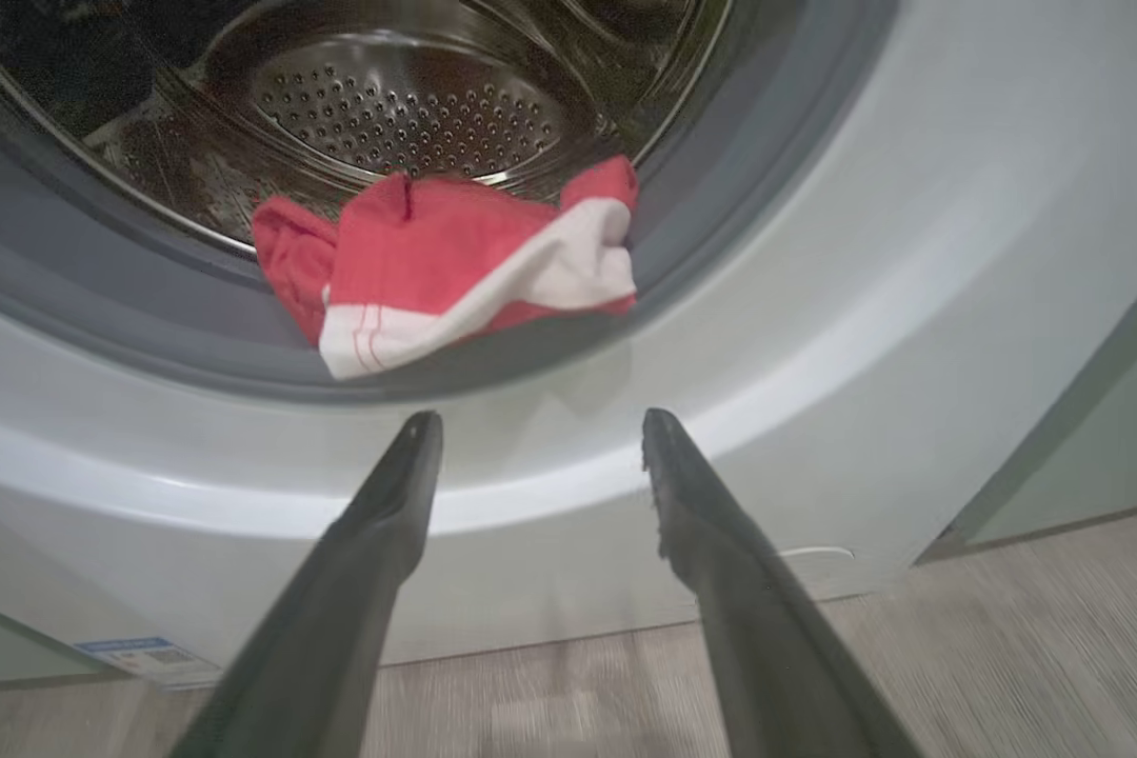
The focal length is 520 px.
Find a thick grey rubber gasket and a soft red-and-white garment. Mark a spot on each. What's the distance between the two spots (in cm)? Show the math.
Thick grey rubber gasket: pixel (75, 315), depth ~ 17.6 cm
Soft red-and-white garment: pixel (477, 264), depth ~ 17.5 cm
Offset across the image ~ 14.3 cm
Depth offset = 17.6 - 17.5 = 0.1 cm
Distance = sqrt(offset across the image**2 + depth offset**2) = sqrt(14.3**2 + 0.1**2) = 14.3 cm
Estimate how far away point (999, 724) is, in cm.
37.0
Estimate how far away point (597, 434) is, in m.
0.25
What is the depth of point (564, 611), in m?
0.36
